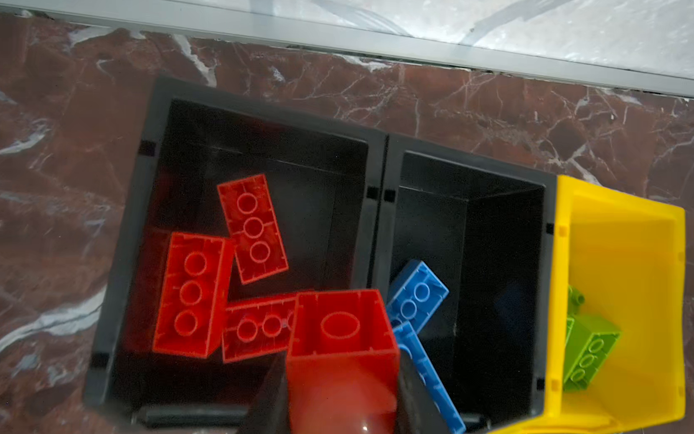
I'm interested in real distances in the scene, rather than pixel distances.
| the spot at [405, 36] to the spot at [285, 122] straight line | 197 mm |
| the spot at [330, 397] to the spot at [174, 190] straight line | 135 mm |
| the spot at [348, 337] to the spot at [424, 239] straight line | 171 mm |
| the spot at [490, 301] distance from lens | 216 mm |
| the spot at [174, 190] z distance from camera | 156 mm |
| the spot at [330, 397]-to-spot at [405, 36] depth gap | 194 mm |
